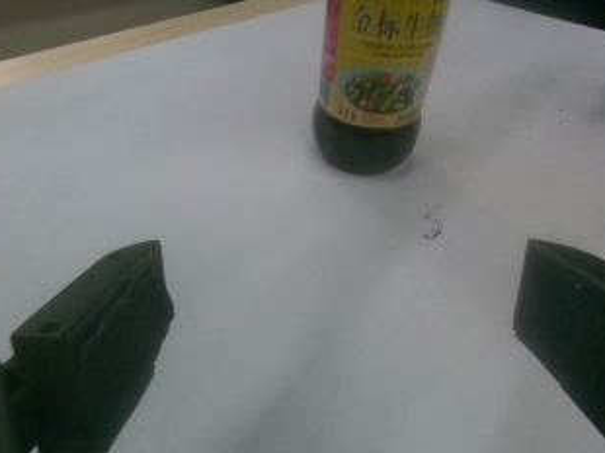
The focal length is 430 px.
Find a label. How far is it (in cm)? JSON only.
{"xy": [383, 34], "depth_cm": 19.8}
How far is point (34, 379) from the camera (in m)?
0.061
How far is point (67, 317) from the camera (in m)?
0.064
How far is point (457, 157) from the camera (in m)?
0.281
